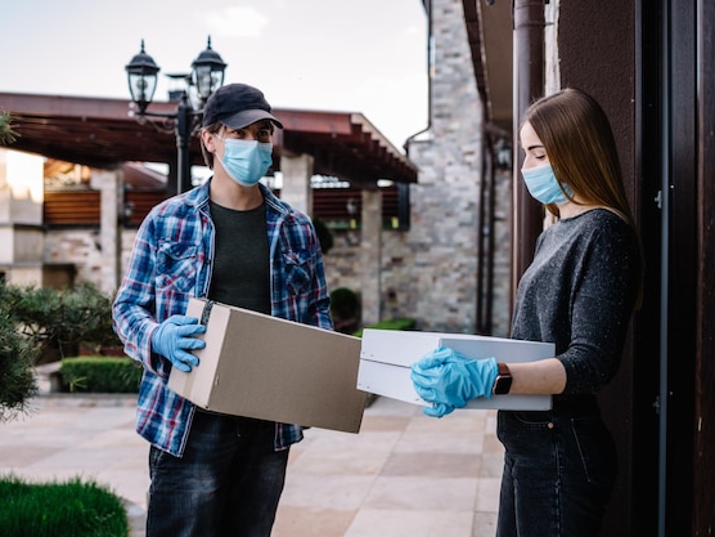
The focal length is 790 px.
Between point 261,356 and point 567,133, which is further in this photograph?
point 261,356

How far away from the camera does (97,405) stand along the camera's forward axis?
8.67 meters

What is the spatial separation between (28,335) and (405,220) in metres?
11.7

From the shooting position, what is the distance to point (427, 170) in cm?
1499

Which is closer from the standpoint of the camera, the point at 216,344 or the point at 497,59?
the point at 216,344

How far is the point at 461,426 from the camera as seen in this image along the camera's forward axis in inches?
290

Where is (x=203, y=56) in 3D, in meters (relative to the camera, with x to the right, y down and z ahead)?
(-1.25, -1.73, 6.38)

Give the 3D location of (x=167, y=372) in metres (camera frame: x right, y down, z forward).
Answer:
(-0.50, 0.28, 2.08)

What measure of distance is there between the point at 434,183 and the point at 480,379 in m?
13.6

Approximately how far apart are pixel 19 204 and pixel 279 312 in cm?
1472

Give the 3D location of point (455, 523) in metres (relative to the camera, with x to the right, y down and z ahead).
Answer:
(0.53, 1.38, 4.26)

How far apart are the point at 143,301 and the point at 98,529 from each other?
6.45 feet

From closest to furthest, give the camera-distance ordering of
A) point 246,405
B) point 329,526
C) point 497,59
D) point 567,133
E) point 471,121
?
point 567,133
point 246,405
point 329,526
point 497,59
point 471,121

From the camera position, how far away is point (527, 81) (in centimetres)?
346

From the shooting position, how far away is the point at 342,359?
2053mm

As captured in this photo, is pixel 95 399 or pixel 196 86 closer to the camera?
pixel 196 86

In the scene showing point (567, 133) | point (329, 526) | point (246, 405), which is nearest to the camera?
point (567, 133)

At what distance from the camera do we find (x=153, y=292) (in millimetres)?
2193

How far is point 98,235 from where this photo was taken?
1579 cm

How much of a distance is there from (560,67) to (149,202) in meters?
14.3

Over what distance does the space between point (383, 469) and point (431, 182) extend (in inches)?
389

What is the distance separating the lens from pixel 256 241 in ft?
7.34

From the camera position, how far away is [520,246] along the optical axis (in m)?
3.53
